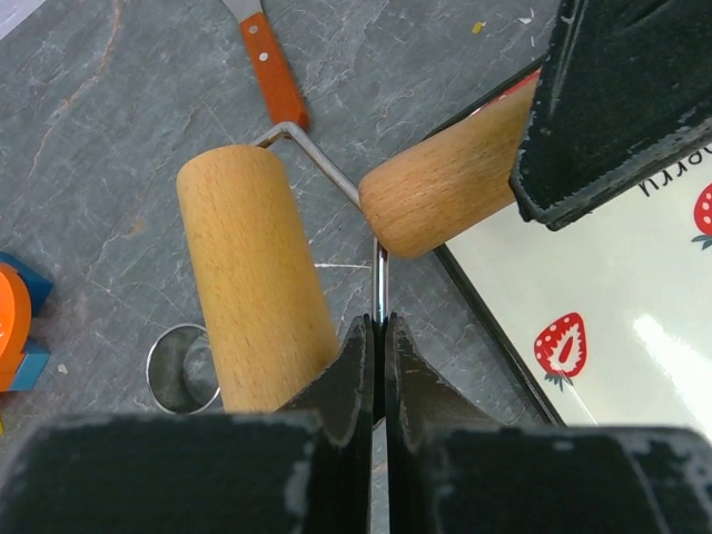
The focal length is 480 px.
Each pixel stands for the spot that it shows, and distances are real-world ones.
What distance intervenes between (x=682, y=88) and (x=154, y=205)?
0.383 meters

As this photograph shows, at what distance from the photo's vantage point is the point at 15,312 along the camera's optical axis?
0.369 m

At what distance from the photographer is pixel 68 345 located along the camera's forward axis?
1.300ft

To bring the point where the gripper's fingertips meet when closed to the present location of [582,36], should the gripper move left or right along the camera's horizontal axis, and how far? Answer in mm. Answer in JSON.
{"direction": "right", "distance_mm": 34}

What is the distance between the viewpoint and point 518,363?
27.3 cm

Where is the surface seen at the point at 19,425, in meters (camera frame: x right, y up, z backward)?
(-0.266, -0.126, -0.397)

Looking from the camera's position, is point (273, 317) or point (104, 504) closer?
point (104, 504)

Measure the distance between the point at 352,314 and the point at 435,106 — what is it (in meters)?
0.156

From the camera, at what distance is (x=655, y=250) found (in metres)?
0.271

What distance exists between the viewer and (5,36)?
1.591ft

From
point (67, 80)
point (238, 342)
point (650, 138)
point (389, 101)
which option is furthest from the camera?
point (67, 80)

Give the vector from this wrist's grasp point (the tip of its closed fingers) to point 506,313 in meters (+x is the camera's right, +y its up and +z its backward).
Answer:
(0.084, -0.009, -0.141)

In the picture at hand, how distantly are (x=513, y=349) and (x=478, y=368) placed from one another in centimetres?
2.8

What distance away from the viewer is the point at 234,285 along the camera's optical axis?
14.1 cm

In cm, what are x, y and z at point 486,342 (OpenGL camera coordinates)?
(8.1, -4.7, -29.5)

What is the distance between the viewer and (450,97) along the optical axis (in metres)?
0.332

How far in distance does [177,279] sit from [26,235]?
0.533ft

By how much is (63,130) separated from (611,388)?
478 mm

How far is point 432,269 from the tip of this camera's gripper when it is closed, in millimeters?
171

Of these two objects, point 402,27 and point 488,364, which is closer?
point 488,364

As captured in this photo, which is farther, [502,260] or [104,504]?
[502,260]

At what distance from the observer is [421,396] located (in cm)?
8.6

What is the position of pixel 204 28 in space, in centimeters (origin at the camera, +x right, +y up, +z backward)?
(-12.6, 20.0, -41.1)

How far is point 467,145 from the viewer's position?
124mm

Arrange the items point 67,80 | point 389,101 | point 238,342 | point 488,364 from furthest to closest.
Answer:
point 67,80, point 389,101, point 488,364, point 238,342

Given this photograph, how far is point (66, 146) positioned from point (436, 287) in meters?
0.349

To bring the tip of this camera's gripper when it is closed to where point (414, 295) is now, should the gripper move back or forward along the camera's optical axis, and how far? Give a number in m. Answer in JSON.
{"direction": "forward", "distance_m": 0.166}
